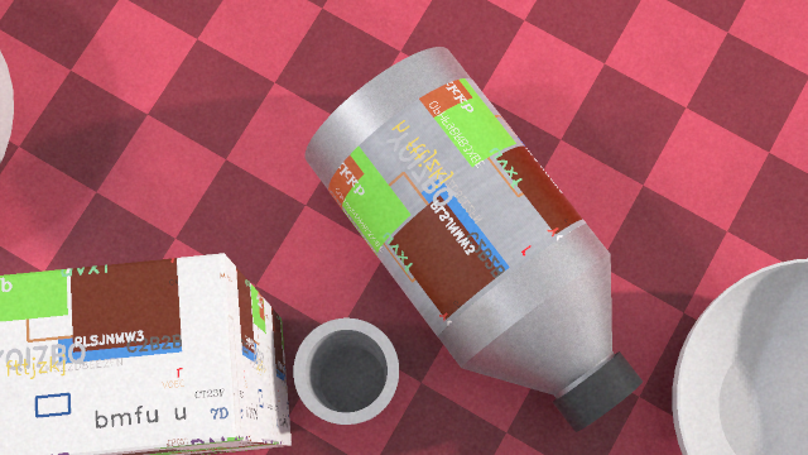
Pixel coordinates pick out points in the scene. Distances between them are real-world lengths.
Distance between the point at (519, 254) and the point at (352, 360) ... 0.09 m
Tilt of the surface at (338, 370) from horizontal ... 0 degrees
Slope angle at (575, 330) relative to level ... 38 degrees
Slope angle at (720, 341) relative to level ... 36 degrees
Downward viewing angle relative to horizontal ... 78 degrees
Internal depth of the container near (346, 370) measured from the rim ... 0.04 m
